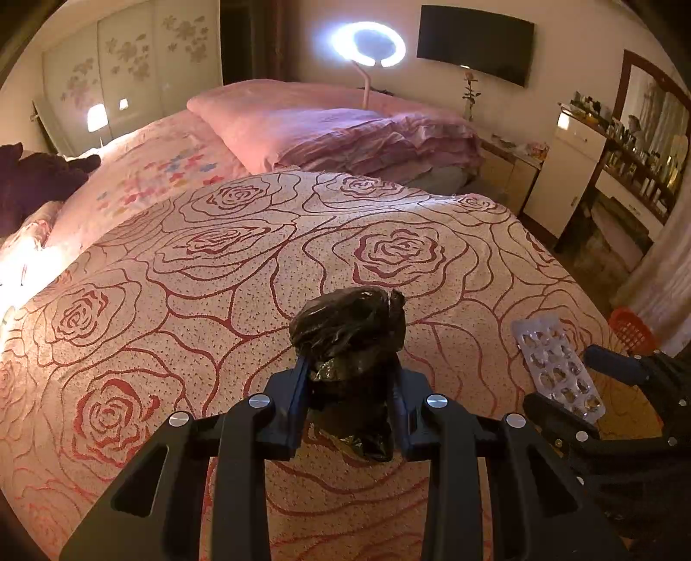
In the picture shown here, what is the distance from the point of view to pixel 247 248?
0.188 metres

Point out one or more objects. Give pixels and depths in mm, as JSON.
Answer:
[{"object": "crumpled black plastic bag", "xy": [350, 328], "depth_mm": 88}, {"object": "rose-patterned bedspread", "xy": [216, 276], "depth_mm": 168}]

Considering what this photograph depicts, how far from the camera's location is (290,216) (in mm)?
245

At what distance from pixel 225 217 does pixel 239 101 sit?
2.694 ft

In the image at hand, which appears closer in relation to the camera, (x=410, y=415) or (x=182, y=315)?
(x=410, y=415)

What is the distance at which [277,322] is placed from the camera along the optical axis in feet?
0.488

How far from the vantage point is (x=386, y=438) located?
0.094m

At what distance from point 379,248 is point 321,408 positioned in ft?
0.437

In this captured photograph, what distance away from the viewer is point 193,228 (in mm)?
228

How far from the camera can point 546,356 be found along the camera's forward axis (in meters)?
0.140

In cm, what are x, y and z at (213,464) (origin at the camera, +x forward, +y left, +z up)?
(9.5, 6.3, -8.5)

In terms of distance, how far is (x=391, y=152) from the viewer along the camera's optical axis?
58.7 cm

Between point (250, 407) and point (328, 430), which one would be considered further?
point (328, 430)

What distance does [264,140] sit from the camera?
0.473 metres

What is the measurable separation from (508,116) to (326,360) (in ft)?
6.686

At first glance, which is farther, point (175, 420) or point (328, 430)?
point (328, 430)

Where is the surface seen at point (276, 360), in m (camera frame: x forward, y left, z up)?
(0.133, 0.036, -0.038)

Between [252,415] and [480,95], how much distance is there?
85.17 inches
